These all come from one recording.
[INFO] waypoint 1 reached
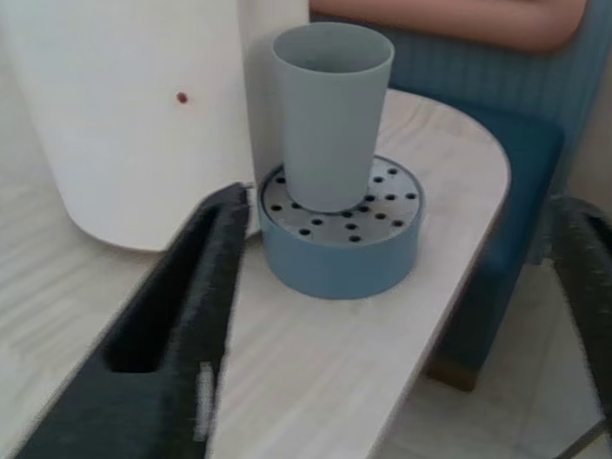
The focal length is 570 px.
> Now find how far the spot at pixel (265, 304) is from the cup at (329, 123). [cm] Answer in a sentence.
From the cup at (329, 123) to the spot at pixel (265, 304) it is 13.9 centimeters.
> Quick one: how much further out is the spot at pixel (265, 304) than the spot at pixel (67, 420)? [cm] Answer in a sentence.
Along the optical axis, the spot at pixel (265, 304) is offset behind the spot at pixel (67, 420) by 32.9 centimeters.
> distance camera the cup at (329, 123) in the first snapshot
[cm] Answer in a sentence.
The z-distance from the camera to the cup at (329, 123) in the first snapshot is 35.4 centimeters.
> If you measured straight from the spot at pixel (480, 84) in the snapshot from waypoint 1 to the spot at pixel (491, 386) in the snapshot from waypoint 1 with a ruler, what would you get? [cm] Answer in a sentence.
A string stretched from the spot at pixel (480, 84) in the snapshot from waypoint 1 to the spot at pixel (491, 386) in the snapshot from waypoint 1 would measure 68.0 centimeters.
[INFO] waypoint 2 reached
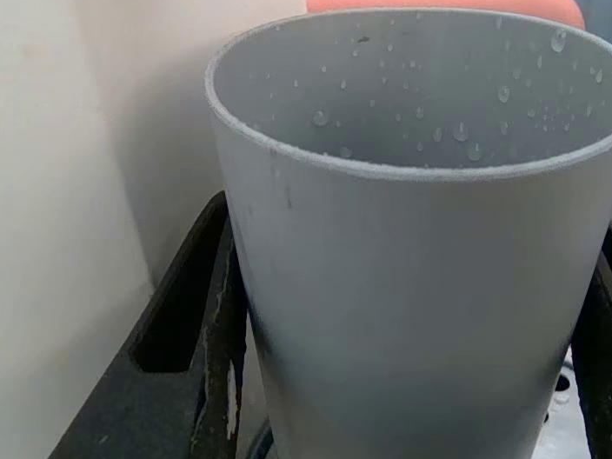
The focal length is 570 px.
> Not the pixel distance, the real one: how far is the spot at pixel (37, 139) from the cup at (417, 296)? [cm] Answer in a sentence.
The actual distance between the spot at pixel (37, 139) and the cup at (417, 296) is close to 6.2 centimeters.
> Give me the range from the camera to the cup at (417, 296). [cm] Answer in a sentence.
From where the picture was taken, the cup at (417, 296) is about 7.8 centimeters away.
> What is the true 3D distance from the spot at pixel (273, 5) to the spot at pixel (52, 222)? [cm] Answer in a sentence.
The distance from the spot at pixel (273, 5) to the spot at pixel (52, 222) is 8.4 centimeters.
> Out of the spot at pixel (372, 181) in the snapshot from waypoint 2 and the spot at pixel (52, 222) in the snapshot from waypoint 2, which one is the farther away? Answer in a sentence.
Of the spot at pixel (372, 181) in the snapshot from waypoint 2 and the spot at pixel (52, 222) in the snapshot from waypoint 2, the one farther from the camera is the spot at pixel (52, 222) in the snapshot from waypoint 2.
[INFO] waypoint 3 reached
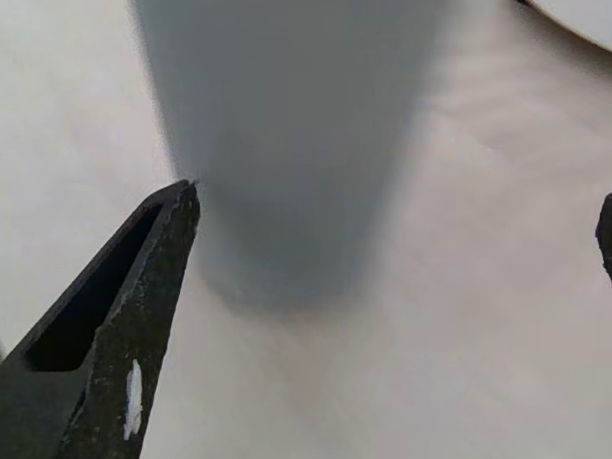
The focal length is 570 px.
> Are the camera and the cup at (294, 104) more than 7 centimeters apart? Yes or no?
Yes.
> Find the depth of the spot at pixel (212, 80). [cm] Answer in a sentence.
Looking through the camera, the spot at pixel (212, 80) is about 11.5 centimeters away.
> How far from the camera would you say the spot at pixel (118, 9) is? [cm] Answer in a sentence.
In camera coordinates, the spot at pixel (118, 9) has a depth of 29.3 centimeters.
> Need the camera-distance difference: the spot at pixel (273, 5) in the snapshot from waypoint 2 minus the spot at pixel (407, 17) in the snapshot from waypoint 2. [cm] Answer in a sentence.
Seen from the camera, the spot at pixel (273, 5) in the snapshot from waypoint 2 lies further off than the spot at pixel (407, 17) in the snapshot from waypoint 2 by about 2.3 centimeters.
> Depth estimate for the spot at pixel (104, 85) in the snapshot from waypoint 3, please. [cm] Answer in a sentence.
The image puts the spot at pixel (104, 85) in the snapshot from waypoint 3 at a depth of 24.3 centimeters.
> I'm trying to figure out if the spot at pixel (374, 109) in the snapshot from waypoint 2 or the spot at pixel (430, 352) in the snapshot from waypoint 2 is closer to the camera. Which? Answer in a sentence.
In the comparison between the spot at pixel (374, 109) in the snapshot from waypoint 2 and the spot at pixel (430, 352) in the snapshot from waypoint 2, the closer to the camera is the spot at pixel (430, 352) in the snapshot from waypoint 2.
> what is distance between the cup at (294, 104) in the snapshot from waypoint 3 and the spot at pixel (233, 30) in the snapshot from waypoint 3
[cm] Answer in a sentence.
The Euclidean distance from the cup at (294, 104) in the snapshot from waypoint 3 to the spot at pixel (233, 30) in the snapshot from waypoint 3 measures 1.9 centimeters.
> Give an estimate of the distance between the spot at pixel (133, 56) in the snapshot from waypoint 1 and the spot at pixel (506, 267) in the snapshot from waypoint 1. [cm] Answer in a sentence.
A straight line from the spot at pixel (133, 56) in the snapshot from waypoint 1 to the spot at pixel (506, 267) in the snapshot from waypoint 1 would be 72.0 centimeters long.
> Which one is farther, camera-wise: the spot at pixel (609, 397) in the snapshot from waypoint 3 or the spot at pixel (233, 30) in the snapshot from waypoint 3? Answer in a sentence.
Of the spot at pixel (609, 397) in the snapshot from waypoint 3 and the spot at pixel (233, 30) in the snapshot from waypoint 3, the one with the larger depth is the spot at pixel (609, 397) in the snapshot from waypoint 3.
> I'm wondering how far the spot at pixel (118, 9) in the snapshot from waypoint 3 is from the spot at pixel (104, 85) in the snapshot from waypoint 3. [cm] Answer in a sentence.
The vector from the spot at pixel (104, 85) in the snapshot from waypoint 3 to the spot at pixel (118, 9) in the snapshot from waypoint 3 has a length of 7.2 centimeters.
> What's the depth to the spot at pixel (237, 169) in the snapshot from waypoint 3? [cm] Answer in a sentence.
Measured from the camera, the spot at pixel (237, 169) in the snapshot from waypoint 3 is 13.2 centimeters away.
